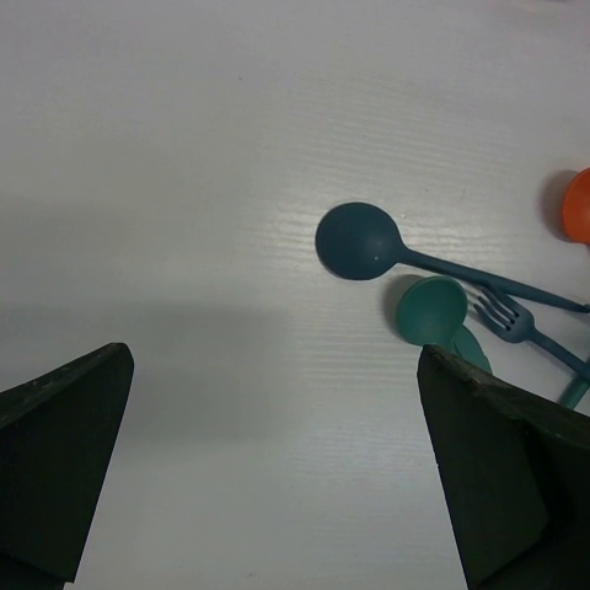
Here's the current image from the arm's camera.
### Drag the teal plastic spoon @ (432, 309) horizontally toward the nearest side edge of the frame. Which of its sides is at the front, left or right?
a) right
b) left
a)

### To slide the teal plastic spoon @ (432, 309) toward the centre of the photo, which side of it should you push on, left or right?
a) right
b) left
a)

